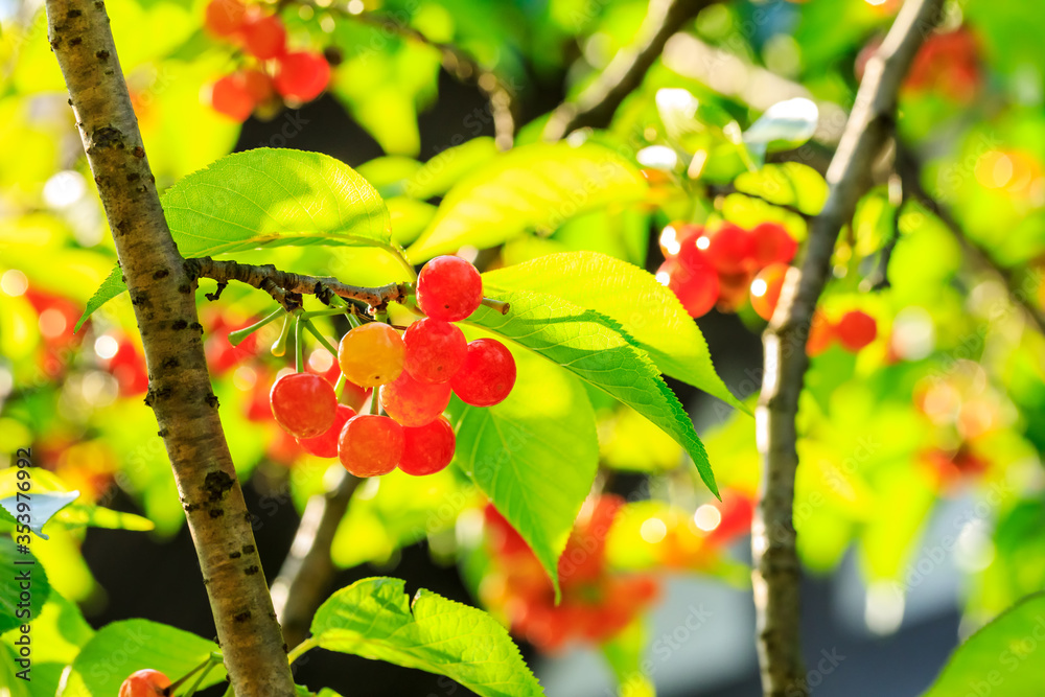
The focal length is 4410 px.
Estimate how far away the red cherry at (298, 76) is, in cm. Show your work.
Edges: (274, 76), (330, 76)
Real span ≈ 2.3 cm
Span in the image = 330 − 274 = 56 px
Depth = focal length × real span ÷ span in the image = 4410 × 2.3 ÷ 56 = 181.1 cm
